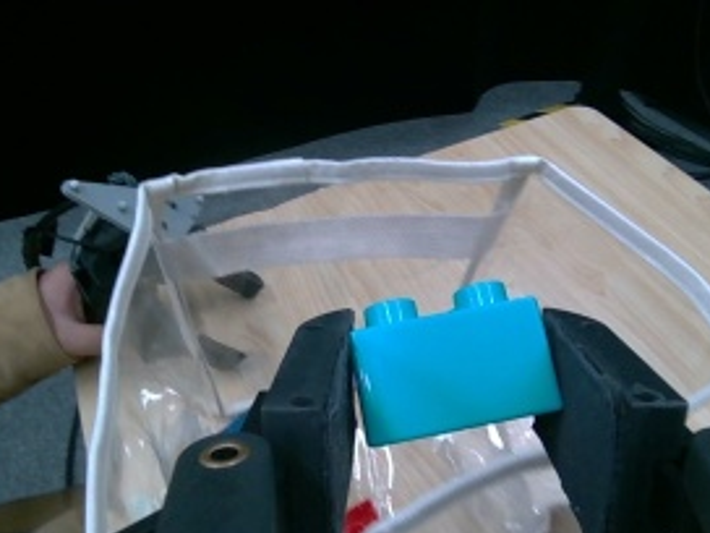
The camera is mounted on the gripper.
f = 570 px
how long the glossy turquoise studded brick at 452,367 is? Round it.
Around 3 centimeters
